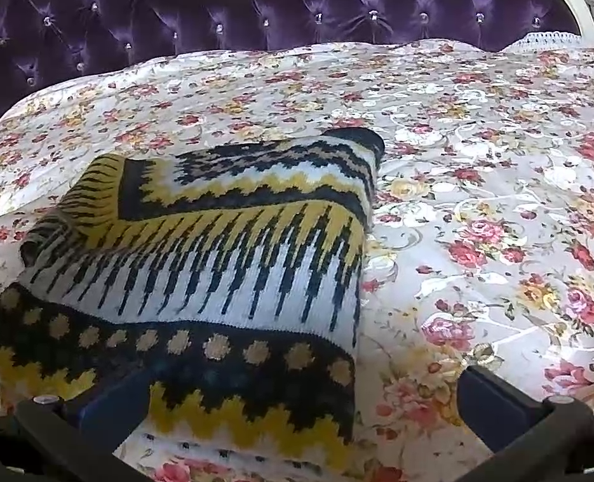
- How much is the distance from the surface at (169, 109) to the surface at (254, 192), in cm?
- ~36 centimeters
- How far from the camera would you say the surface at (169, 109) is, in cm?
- Close to 56 centimeters.
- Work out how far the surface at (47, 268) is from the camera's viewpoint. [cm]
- That's 21 centimeters.
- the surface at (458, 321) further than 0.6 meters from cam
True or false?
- False
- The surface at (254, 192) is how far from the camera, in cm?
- 25 centimeters or so.
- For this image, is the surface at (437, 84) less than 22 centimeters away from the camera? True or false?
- False
